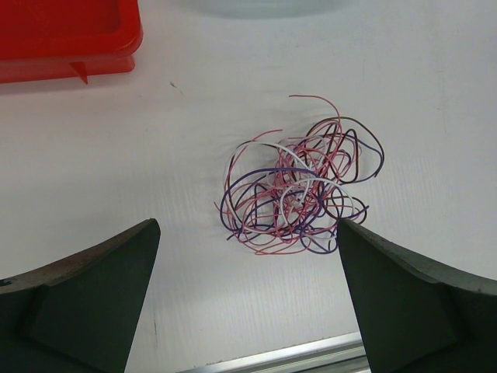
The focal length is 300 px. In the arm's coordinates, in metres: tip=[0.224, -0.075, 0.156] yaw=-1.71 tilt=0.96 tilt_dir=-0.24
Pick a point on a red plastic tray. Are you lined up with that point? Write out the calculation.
Red plastic tray: pixel (52, 39)
Where the gripper would land if lowered vertically: (215, 221)
Error right in the picture ≈ -0.118 m
Error up in the picture ≈ 0.128 m
Picture right, in the arm's axes = (cos(yaw), sin(yaw)) = (cos(-1.71), sin(-1.71)) = (-0.139, -0.990)
Picture up, in the arm's axes = (-sin(yaw), cos(yaw)) = (0.990, -0.139)
Move = error right × picture right + error up × picture up = -0.118 × (-0.139, -0.990) + 0.128 × (0.990, -0.139) = (0.143, 0.099) m
New position = tip + move = (0.224, -0.075) + (0.143, 0.099) = (0.367, 0.024) m
Length of the move = √(0.143² + 0.099²) = 0.174 m
Lined up (within 0.02 m)? 0.174 ≥ 0.02, so no
